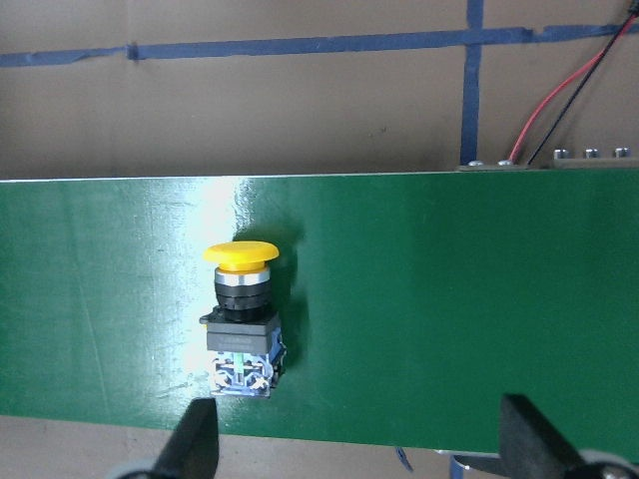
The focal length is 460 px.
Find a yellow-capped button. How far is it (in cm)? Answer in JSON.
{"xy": [238, 256], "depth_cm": 24.1}
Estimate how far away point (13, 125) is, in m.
0.365
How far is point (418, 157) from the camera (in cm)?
30.9
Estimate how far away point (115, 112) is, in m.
0.347
